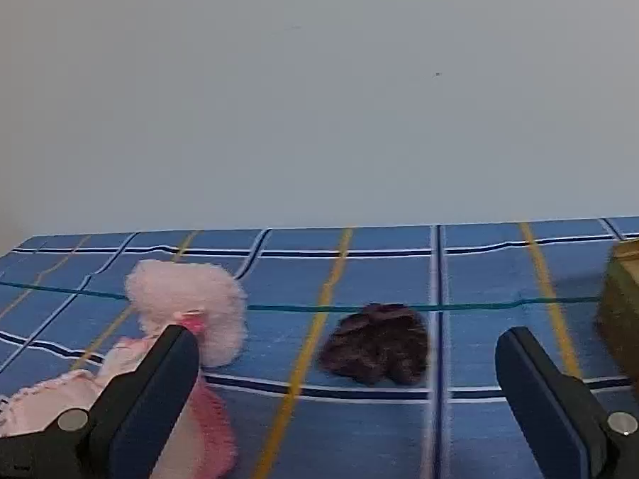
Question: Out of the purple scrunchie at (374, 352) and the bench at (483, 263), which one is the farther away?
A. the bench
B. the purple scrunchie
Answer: A

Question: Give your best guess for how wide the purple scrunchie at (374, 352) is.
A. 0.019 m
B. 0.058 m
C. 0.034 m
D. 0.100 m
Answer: B

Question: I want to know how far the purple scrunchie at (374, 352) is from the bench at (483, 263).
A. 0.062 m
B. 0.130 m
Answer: B

